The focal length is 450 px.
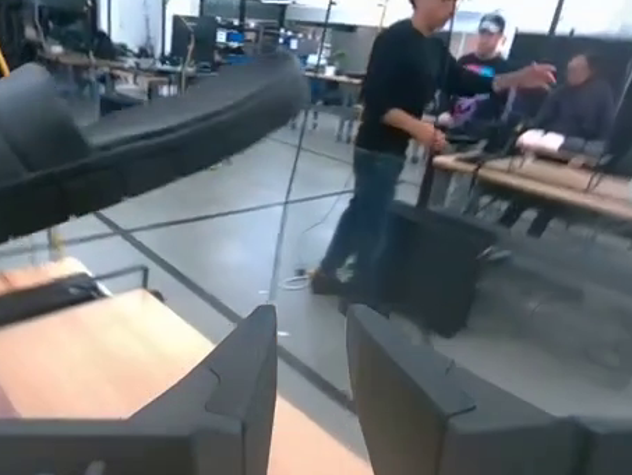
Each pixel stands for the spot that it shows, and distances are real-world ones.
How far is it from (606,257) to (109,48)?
477.7 cm

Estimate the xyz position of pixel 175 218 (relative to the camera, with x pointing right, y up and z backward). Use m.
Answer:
(-1.069, 0.142, -3.320)

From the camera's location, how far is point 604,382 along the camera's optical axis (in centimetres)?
231.6

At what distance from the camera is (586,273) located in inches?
96.10

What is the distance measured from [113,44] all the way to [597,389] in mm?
5051

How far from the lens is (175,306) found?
2.291m

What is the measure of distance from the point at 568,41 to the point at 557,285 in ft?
5.309

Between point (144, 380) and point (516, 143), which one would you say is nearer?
point (144, 380)

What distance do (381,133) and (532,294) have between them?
4.679 ft

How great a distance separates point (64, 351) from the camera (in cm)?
44.2

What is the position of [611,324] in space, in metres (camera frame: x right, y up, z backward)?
(1.559, -0.464, -2.524)

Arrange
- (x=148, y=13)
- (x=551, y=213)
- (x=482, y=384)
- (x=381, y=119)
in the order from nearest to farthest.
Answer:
(x=482, y=384)
(x=381, y=119)
(x=551, y=213)
(x=148, y=13)

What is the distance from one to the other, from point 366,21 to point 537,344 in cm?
323.9

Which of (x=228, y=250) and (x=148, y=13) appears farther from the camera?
(x=148, y=13)

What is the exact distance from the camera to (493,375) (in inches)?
87.39

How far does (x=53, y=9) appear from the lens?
14.390 feet

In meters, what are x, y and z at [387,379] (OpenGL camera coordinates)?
(0.012, -0.025, -0.079)

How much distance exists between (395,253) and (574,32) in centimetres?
196.3

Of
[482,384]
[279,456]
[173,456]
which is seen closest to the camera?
[173,456]

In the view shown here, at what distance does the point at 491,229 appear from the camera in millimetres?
2534

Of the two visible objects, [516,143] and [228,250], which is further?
[228,250]

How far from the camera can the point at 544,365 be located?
2369mm

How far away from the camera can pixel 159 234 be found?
304.9 centimetres
